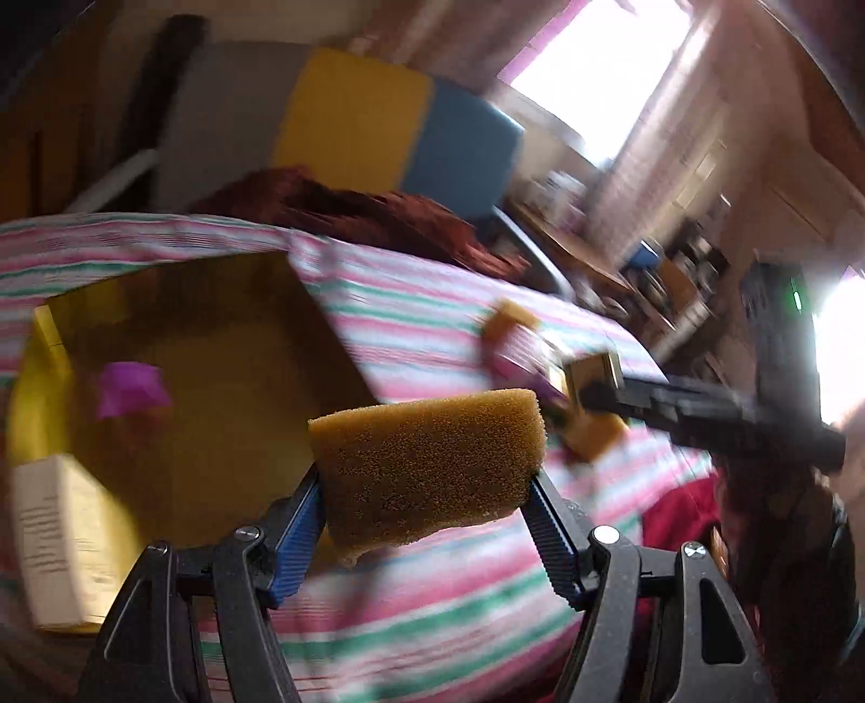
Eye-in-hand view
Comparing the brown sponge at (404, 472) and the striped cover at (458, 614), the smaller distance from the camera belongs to the brown sponge.
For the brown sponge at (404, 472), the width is 42 mm.
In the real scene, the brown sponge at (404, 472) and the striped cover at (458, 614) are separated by 171 mm, point to point.
